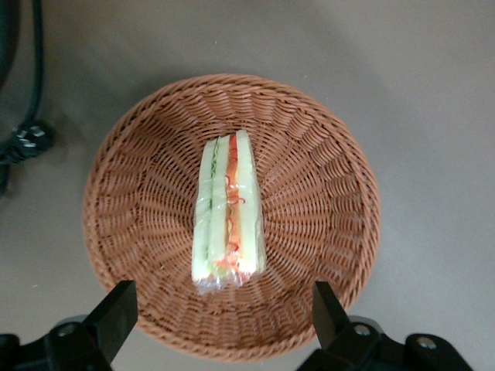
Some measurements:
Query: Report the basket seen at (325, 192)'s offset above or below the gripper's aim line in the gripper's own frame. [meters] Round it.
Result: 0.02 m up
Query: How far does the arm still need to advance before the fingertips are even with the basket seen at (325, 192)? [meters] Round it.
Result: around 0.17 m
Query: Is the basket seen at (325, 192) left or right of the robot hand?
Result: right
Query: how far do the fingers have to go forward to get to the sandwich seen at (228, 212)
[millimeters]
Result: around 85 mm
